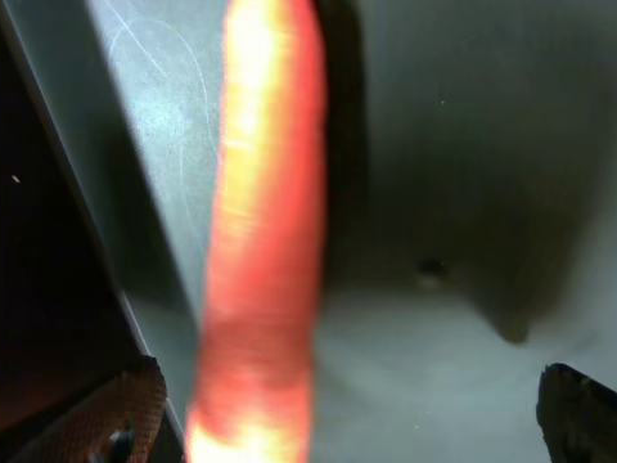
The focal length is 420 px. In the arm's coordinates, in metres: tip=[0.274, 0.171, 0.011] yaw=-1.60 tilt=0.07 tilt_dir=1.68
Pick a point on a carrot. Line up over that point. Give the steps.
Carrot: at (250, 413)
Where the gripper would land: (353, 334)
Offset right in the picture ≈ -0.020 m
Offset up in the picture ≈ -0.002 m
Picture right, in the arm's axes = (cos(yaw), sin(yaw)) = (cos(-1.60), sin(-1.60)) = (-0.029, -1.000)
Picture up, in the arm's axes = (-sin(yaw), cos(yaw)) = (1.000, -0.029)
Move = offset right · picture right + offset up · picture up = -0.020 · (-0.029, -1.000) + (-0.002) · (1.000, -0.029) = (-0.001, 0.020) m
Target = tip + move = (0.274, 0.171) + (-0.001, 0.020) = (0.273, 0.191) m
Distance to move = √((-0.001)² + 0.020²) = 0.02002 m
Lined up before the move (within 0.02 m)? 0.02002 ≥ 0.02, so no
